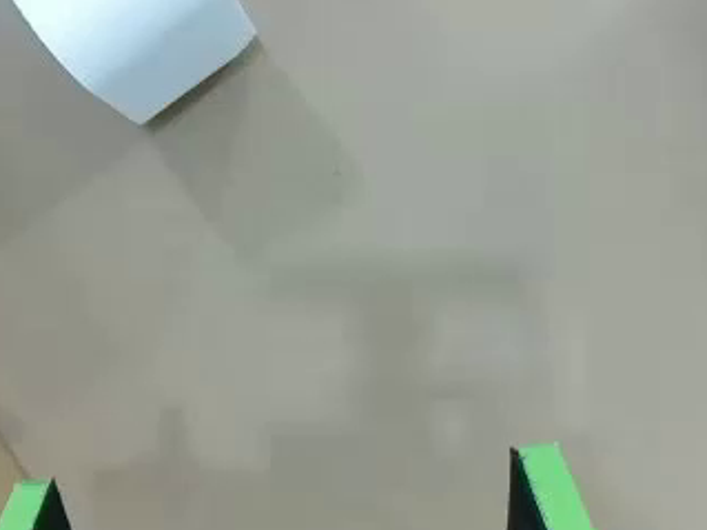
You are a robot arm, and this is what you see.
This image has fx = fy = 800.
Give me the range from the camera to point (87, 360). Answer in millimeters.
It's about 254 mm away.

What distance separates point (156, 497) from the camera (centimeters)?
Roughly 24.8 cm from the viewpoint.

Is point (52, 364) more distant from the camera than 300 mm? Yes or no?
No

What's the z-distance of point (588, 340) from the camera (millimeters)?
About 245 mm from the camera.

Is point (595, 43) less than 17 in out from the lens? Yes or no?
Yes

